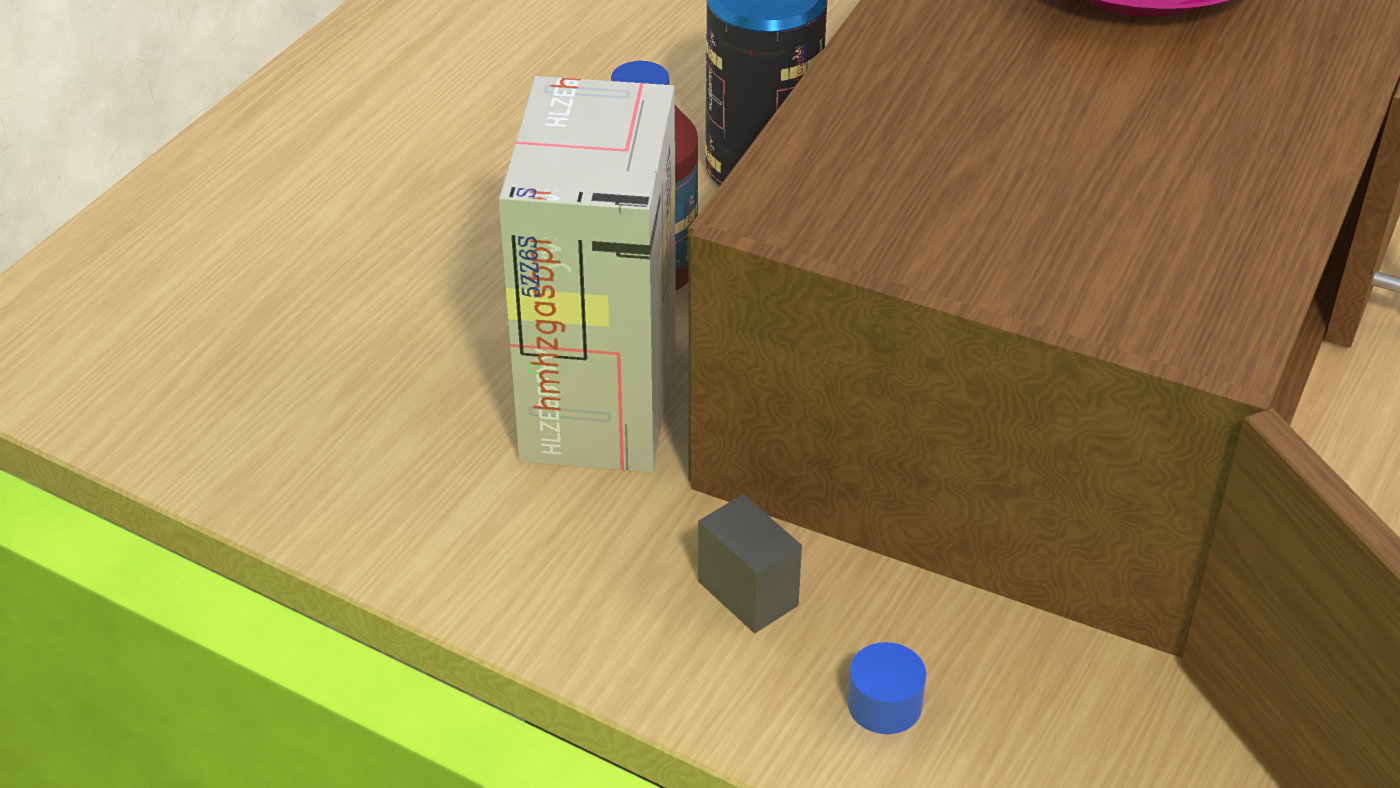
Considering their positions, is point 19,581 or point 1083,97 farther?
point 1083,97

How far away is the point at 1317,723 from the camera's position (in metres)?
0.869

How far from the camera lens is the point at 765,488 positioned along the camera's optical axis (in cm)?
101.8

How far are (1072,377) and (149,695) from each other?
460mm

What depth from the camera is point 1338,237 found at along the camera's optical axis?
117.3cm

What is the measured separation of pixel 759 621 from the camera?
0.972m

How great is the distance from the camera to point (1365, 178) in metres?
1.212

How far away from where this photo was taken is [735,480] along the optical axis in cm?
102.3

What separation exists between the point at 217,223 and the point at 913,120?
1.394 feet

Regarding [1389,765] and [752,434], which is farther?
[752,434]

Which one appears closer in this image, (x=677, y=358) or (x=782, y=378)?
(x=782, y=378)

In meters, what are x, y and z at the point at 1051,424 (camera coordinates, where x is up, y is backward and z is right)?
(-0.013, -0.908, 0.152)

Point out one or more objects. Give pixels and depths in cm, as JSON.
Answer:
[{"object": "box", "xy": [591, 271], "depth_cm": 96.3}, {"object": "cylinder", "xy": [886, 688], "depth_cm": 92.3}]

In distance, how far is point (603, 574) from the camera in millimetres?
1001

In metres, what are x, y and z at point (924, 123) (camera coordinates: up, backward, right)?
(0.128, -0.992, 0.106)

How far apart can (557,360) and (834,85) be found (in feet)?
0.618

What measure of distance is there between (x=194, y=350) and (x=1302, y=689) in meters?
0.590

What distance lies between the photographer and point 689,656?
0.965 meters
